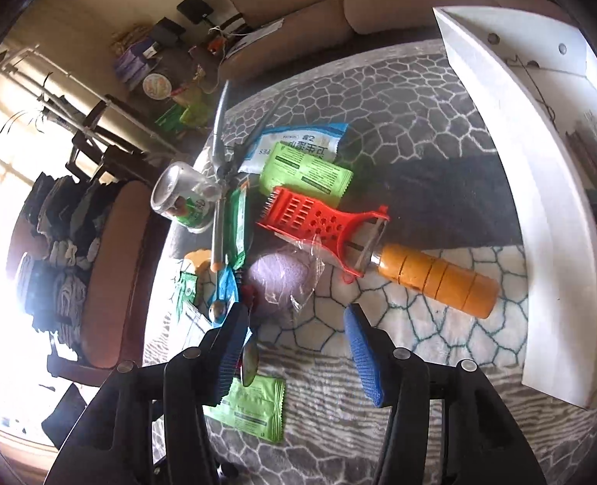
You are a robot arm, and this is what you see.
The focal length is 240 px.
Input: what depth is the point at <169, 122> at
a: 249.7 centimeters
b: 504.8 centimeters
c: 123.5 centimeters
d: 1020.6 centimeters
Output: c
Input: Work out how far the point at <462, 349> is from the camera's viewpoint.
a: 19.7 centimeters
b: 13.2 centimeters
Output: b
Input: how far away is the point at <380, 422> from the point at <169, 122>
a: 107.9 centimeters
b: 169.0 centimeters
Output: b
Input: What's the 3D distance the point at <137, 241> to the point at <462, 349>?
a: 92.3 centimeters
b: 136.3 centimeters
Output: a
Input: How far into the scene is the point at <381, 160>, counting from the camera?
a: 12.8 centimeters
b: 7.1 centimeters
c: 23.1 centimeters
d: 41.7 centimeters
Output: c
